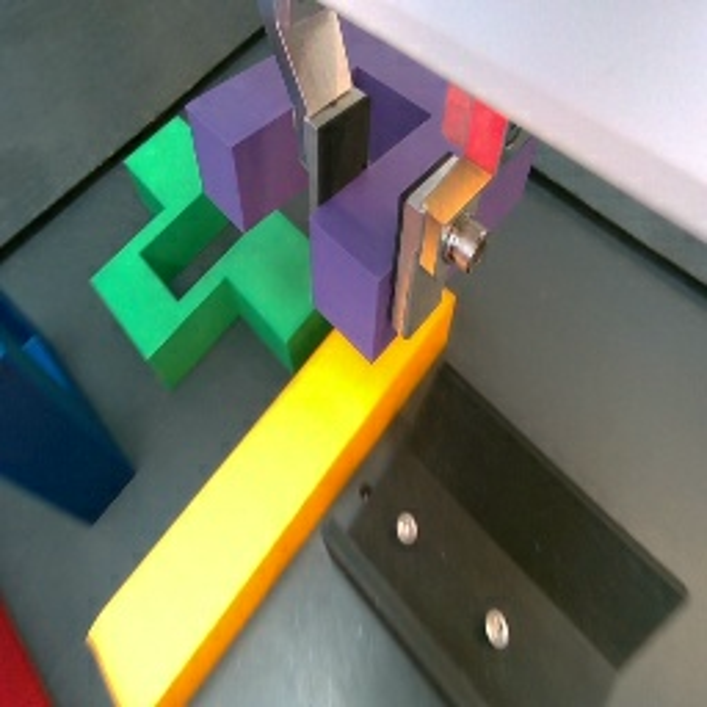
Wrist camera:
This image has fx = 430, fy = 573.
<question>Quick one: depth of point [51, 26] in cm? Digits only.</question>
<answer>29.4</answer>
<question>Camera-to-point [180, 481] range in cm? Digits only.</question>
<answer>23.4</answer>
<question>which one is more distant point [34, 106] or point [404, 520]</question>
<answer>point [34, 106]</answer>
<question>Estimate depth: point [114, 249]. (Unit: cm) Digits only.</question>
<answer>29.8</answer>
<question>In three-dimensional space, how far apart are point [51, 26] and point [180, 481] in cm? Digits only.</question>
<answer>25.5</answer>
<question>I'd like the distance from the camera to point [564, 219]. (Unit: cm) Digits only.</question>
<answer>28.7</answer>
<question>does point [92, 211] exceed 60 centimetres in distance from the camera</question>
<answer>No</answer>
